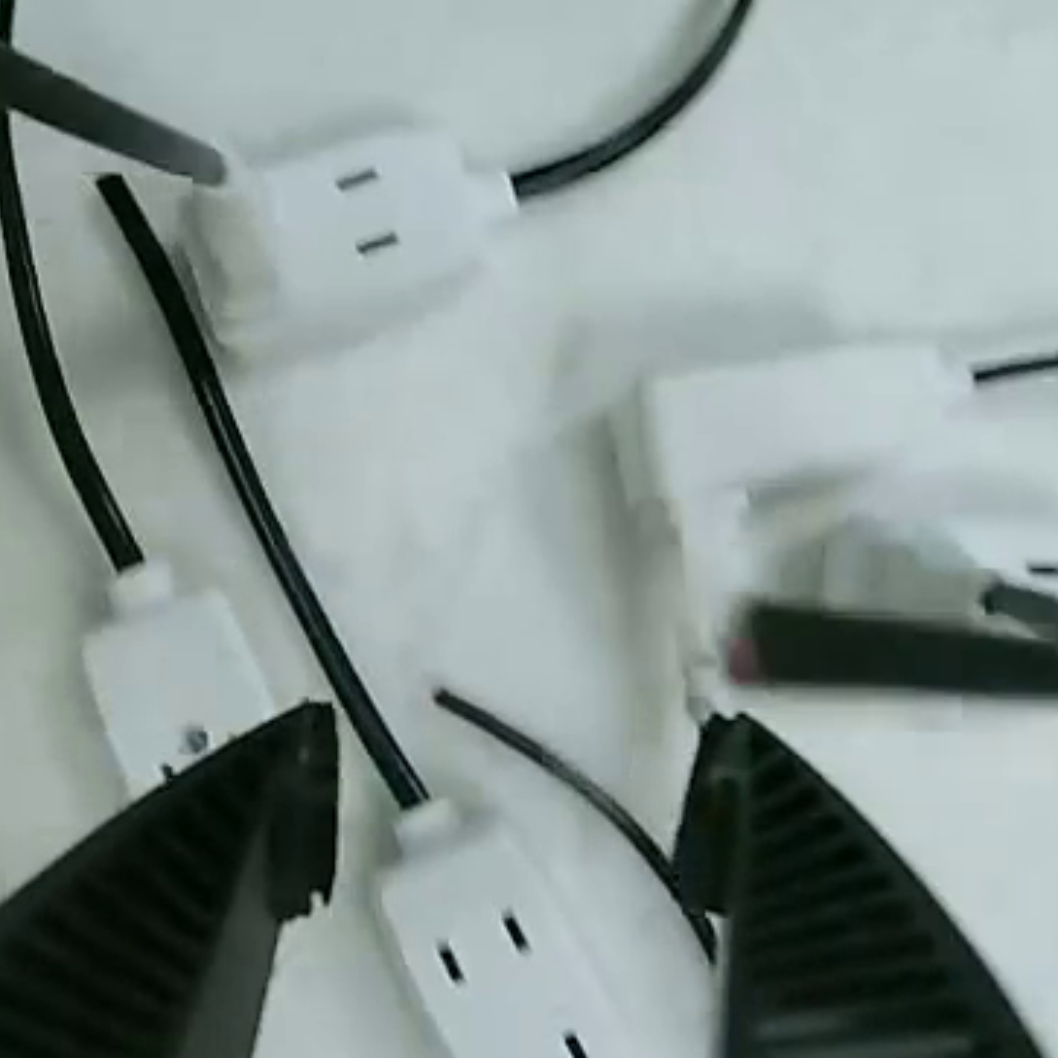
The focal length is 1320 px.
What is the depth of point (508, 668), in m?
0.241
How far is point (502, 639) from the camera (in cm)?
24.1
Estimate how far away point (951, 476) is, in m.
0.241
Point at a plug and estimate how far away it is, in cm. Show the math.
Position in the image: (496, 969)
Edges: (417, 996), (563, 923)
Span in the image = sqrt((563 - 417)^2 + (996 - 923)^2) = 163 px
Real span ≈ 2.7 cm
Distance from the camera = focal length * real span / span in the image = 1320 * 2.7 / 163 = 21.9 cm
